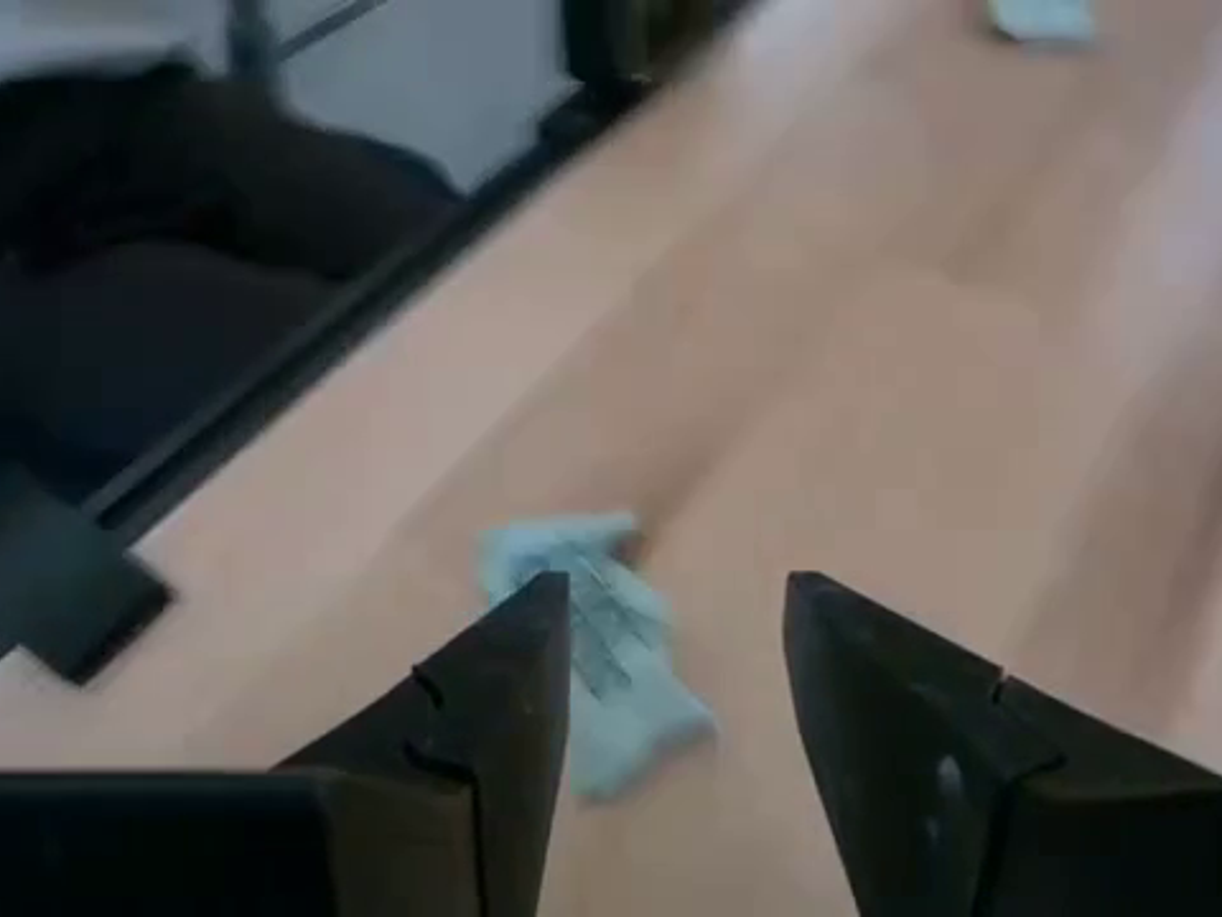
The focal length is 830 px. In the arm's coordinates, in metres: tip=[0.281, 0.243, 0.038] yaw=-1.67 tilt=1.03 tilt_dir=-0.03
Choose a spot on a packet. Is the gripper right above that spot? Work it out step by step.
Packet: pixel (596, 645)
Going straight down, the gripper lands at: (681, 726)
Offset right in the picture ≈ -0.015 m
Offset up in the picture ≈ 0.015 m
Picture right, in the arm's axes = (cos(yaw), sin(yaw)) = (cos(-1.67), sin(-1.67)) = (-0.099, -0.995)
Picture up, in the arm's axes = (-sin(yaw), cos(yaw)) = (0.995, -0.099)
Move = offset right · picture right + offset up · picture up = -0.015 · (-0.099, -0.995) + 0.015 · (0.995, -0.099) = (0.016, 0.013) m
New position = tip + move = (0.281, 0.243) + (0.016, 0.013) = (0.297, 0.256) m
Length of the move = √(0.016² + 0.013²) = 0.021 m
Lined up (within 0.02 m)? 0.021 ≥ 0.02, so no
